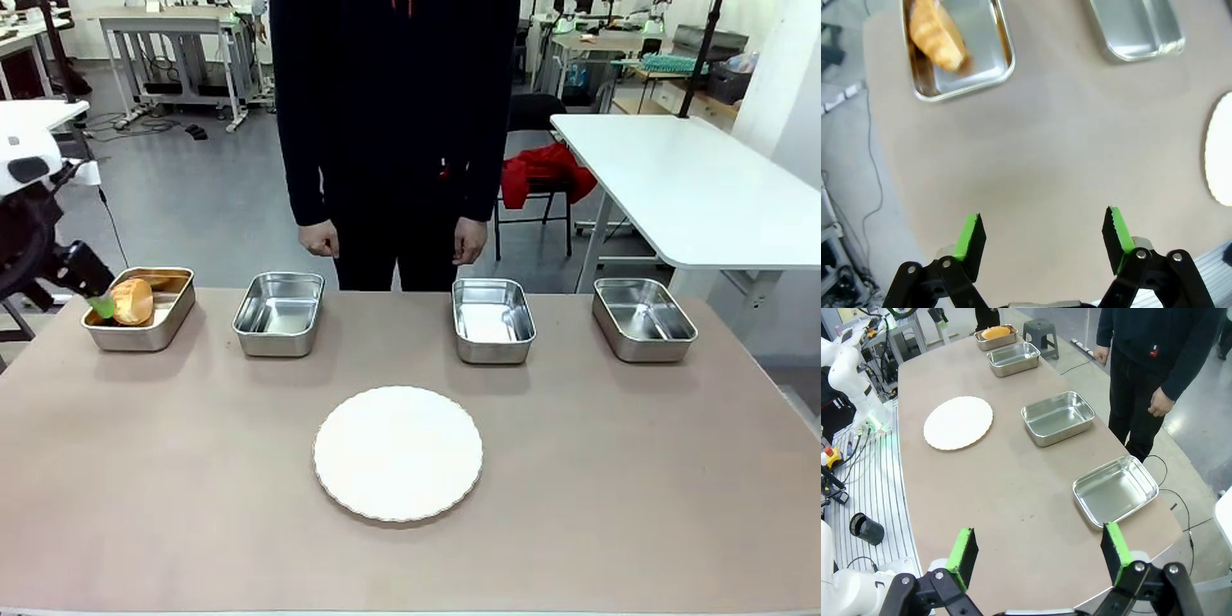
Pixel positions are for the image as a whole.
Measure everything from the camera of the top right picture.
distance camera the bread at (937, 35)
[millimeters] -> I'd say 223 mm.
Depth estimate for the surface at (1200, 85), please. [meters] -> It's 0.303 m away.
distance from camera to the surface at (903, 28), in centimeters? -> That's 23.3 cm.
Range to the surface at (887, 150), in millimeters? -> 313 mm, roughly.
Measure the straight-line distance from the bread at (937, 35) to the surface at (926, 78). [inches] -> Estimated: 2.9 in.
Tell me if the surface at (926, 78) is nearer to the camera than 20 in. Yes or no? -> Yes
